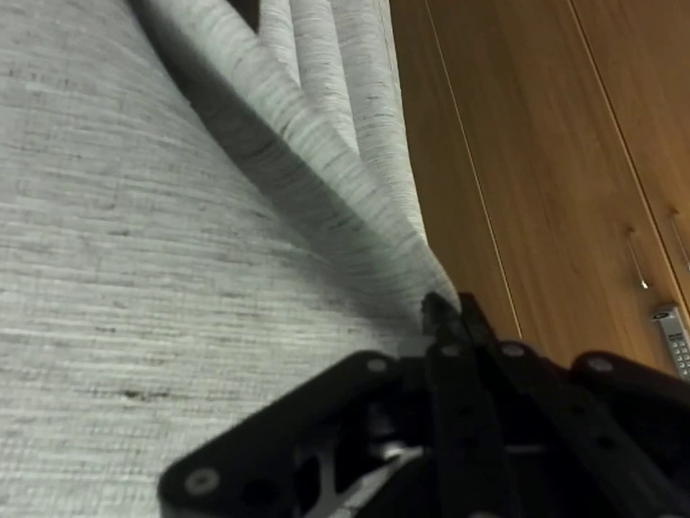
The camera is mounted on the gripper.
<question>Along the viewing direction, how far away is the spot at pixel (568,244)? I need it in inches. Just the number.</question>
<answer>39.8</answer>
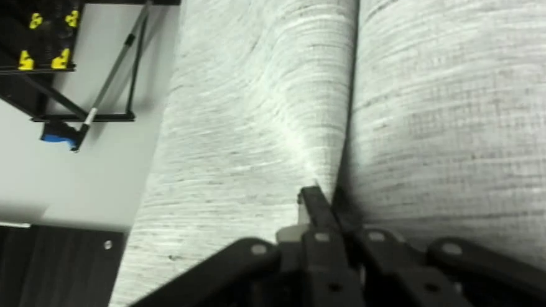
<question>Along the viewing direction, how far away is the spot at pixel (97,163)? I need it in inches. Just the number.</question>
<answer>64.0</answer>
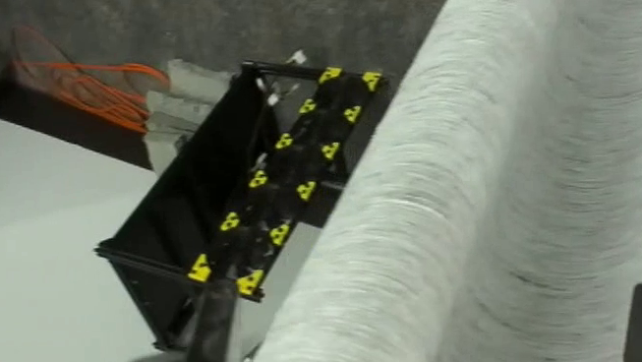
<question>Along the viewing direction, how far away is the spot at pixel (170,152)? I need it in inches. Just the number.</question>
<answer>78.2</answer>
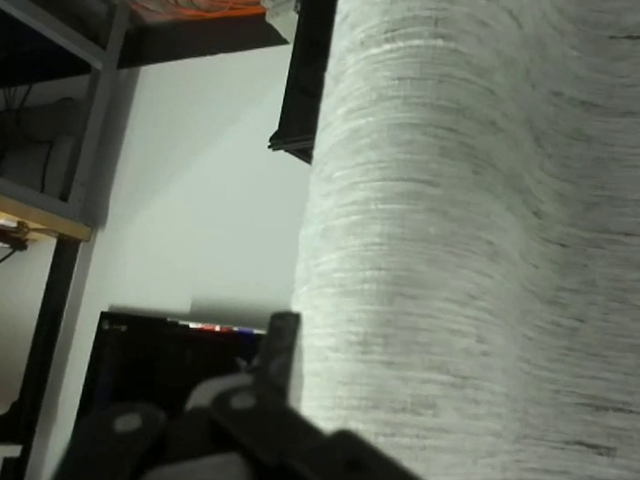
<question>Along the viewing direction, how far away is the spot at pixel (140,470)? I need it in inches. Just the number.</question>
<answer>4.0</answer>
